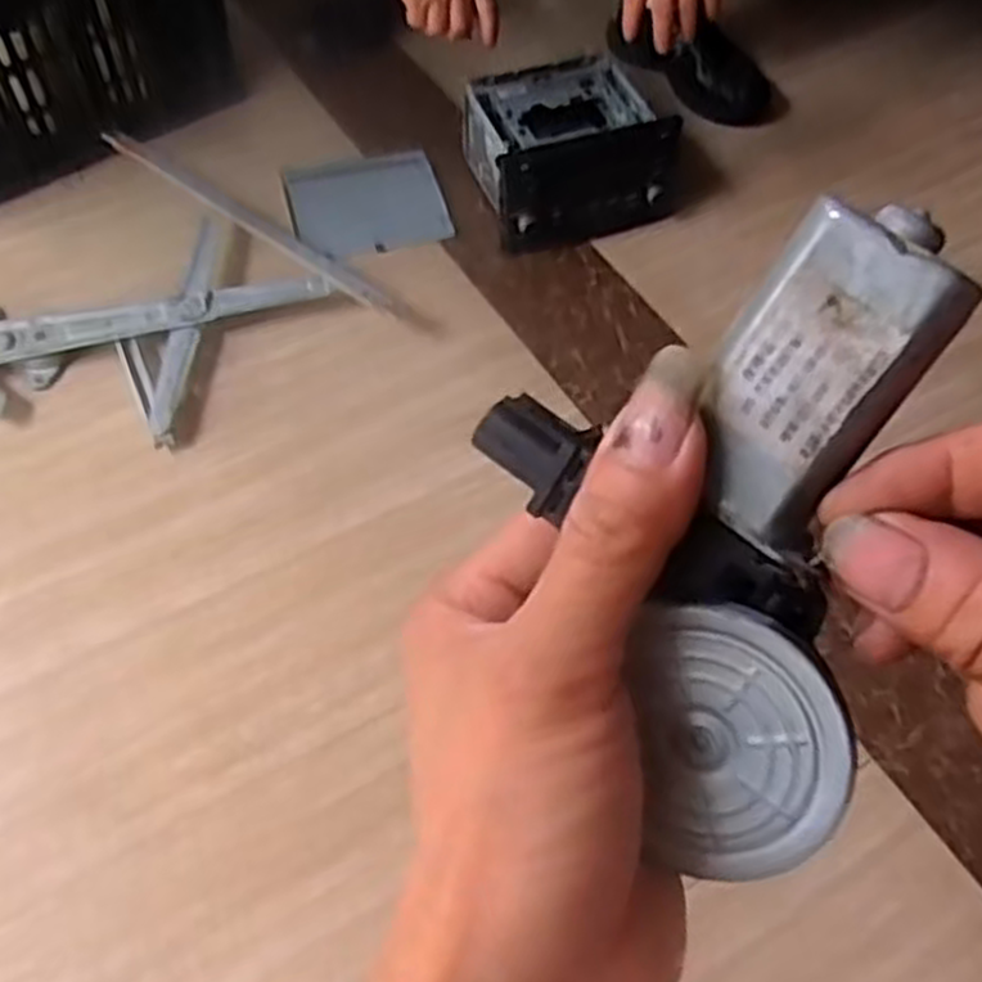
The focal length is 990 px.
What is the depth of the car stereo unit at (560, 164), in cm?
115.8
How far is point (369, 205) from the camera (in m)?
1.179
